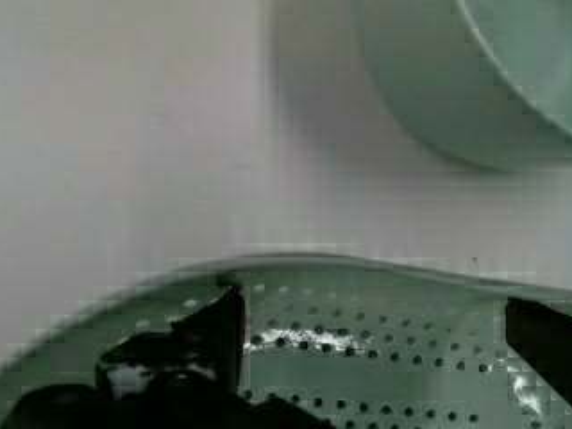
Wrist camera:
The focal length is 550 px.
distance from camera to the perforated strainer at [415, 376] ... 20.9 cm
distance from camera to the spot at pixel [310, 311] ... 21.1 cm
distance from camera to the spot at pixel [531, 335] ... 15.8 cm
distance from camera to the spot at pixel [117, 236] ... 20.6 cm
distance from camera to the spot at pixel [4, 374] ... 20.5 cm
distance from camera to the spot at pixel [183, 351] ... 11.5 cm
